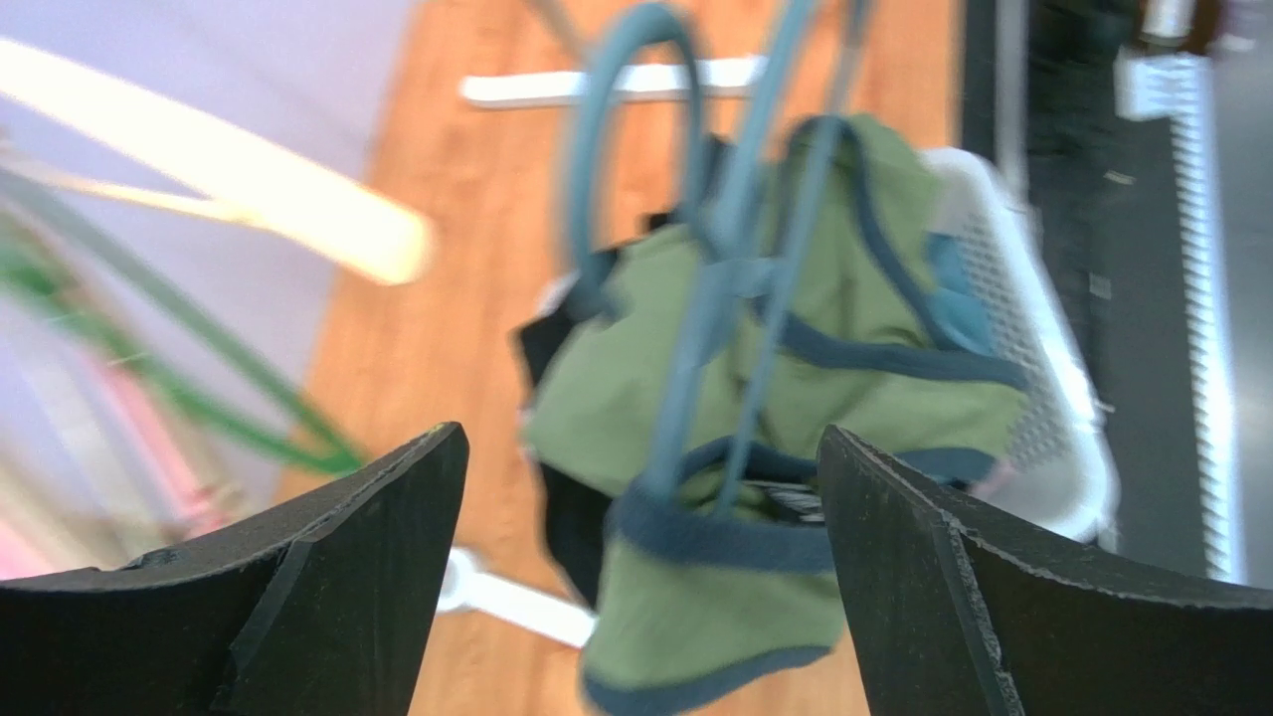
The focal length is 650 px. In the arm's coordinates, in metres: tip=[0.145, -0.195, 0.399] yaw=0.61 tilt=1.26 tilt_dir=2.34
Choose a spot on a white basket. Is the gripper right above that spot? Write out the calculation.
White basket: pixel (1062, 490)
Spot straight below the gripper: (871, 555)
Gap right in the picture: about 0.120 m
Gap up in the picture: about 0.028 m
Picture right, in the arm's axes = (cos(yaw), sin(yaw)) = (cos(0.61), sin(0.61)) = (0.820, 0.573)
Picture up, in the arm's axes = (-sin(yaw), cos(yaw)) = (-0.573, 0.820)
Move = gap right * picture right + gap up * picture up = 0.120 * (0.820, 0.573) + 0.028 * (-0.573, 0.820) = (0.082, 0.092) m
Goal = tip + move = (0.145, -0.195) + (0.082, 0.092) = (0.227, -0.103) m
Distance to move = sqrt(0.082^2 + 0.092^2) = 0.123 m
Lined up (within 0.02 m)? 0.123 >= 0.02, so no
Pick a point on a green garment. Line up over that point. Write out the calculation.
Green garment: pixel (704, 625)
Spot straight below the gripper: (871, 555)
Gap right in the picture: about -0.013 m
Gap up in the picture: about -0.041 m
Picture right, in the arm's axes = (cos(yaw), sin(yaw)) = (cos(0.61), sin(0.61)) = (0.820, 0.573)
Picture up, in the arm's axes = (-sin(yaw), cos(yaw)) = (-0.573, 0.820)
Move = gap right * picture right + gap up * picture up = -0.013 * (0.820, 0.573) + (-0.041) * (-0.573, 0.820) = (0.013, -0.041) m
Goal = tip + move = (0.145, -0.195) + (0.013, -0.041) = (0.158, -0.236) m
Distance to move = sqrt(0.013^2 + (-0.041)^2) = 0.043 m
Already lined up (within 0.02 m)? 0.043 >= 0.02, so no
